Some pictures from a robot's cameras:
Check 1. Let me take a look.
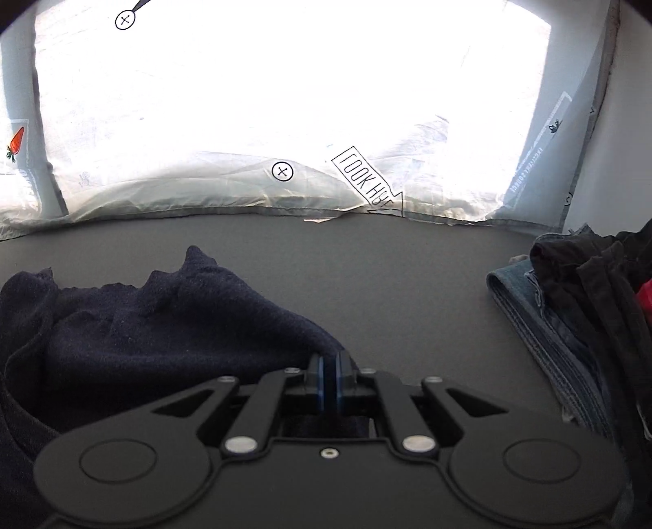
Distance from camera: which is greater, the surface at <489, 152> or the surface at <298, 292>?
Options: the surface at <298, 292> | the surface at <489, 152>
the surface at <489, 152>
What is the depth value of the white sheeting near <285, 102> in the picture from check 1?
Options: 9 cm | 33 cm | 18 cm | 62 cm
33 cm
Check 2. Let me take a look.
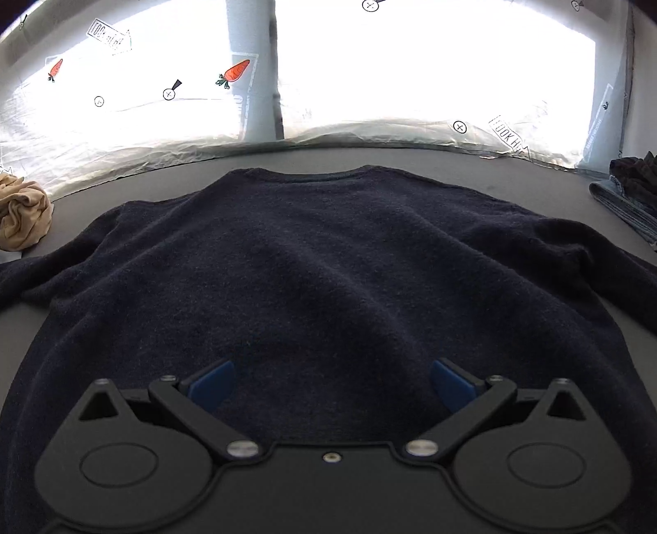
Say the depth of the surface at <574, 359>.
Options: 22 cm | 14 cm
14 cm
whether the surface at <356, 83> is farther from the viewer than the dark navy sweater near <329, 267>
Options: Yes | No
Yes
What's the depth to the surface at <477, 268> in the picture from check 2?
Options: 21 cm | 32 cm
21 cm
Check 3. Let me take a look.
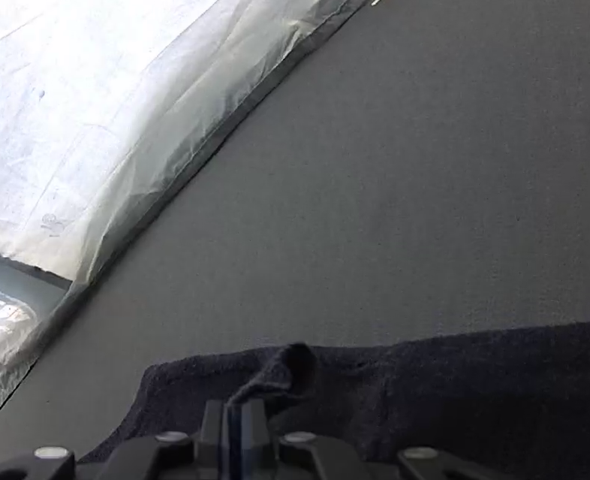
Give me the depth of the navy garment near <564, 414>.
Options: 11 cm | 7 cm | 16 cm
16 cm
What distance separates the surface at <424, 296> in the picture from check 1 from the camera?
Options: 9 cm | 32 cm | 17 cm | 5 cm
32 cm
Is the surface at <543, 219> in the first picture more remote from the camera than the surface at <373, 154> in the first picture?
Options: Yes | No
Yes
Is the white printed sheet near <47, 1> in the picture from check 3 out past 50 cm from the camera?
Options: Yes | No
No
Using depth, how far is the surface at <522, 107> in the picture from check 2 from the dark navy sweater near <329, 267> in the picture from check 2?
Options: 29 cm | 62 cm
62 cm
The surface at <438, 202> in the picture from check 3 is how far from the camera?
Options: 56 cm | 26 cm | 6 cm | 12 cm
26 cm
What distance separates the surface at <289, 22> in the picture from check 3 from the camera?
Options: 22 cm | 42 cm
42 cm
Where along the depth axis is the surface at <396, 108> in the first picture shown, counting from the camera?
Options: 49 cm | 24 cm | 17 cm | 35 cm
35 cm
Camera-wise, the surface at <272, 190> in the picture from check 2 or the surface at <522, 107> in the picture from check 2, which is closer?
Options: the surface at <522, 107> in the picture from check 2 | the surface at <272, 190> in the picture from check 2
the surface at <272, 190> in the picture from check 2
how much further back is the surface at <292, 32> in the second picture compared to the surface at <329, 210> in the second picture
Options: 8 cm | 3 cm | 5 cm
8 cm
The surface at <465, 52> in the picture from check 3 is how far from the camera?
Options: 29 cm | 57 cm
29 cm
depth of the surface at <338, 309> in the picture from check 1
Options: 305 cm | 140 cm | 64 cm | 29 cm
29 cm
